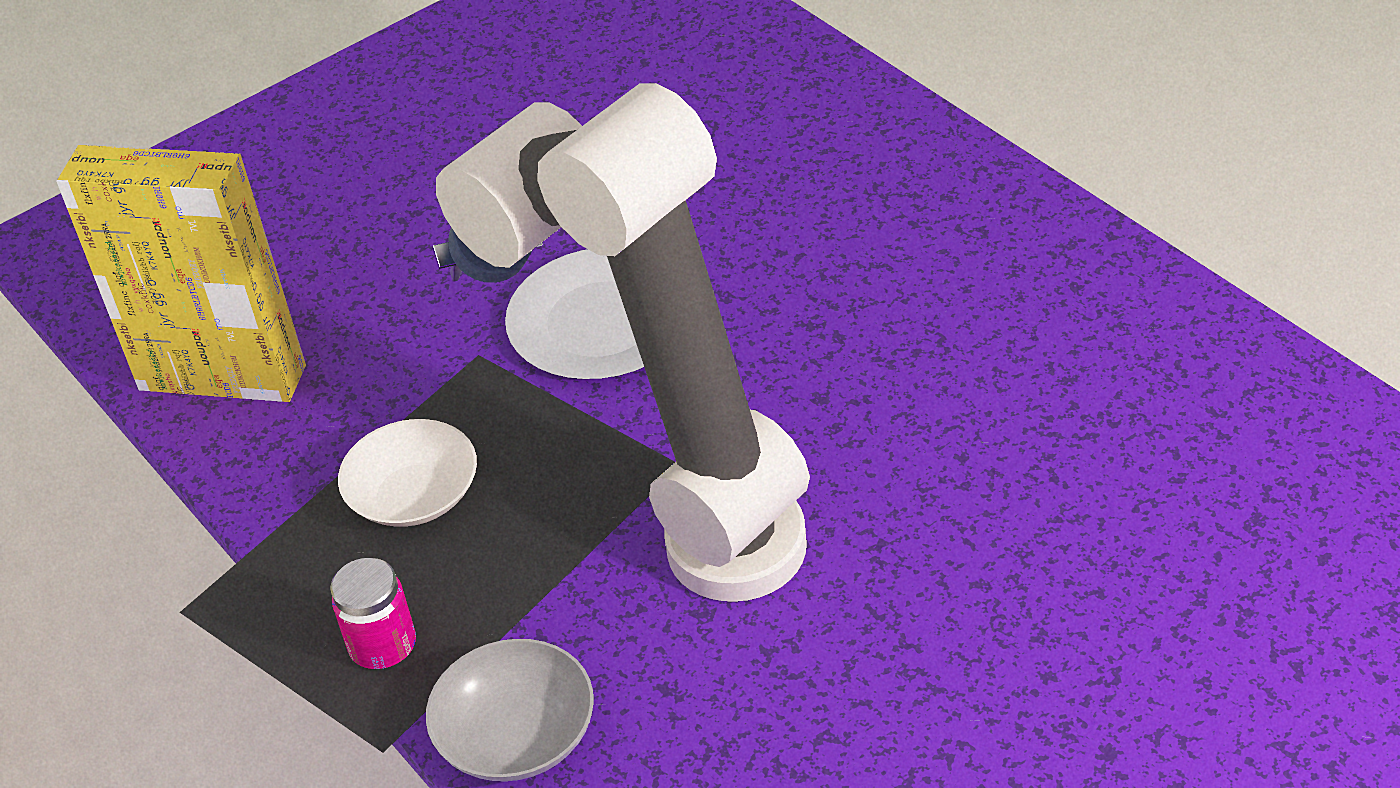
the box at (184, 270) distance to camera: 2.15 m
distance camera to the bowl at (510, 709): 1.95 m
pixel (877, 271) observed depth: 2.33 m
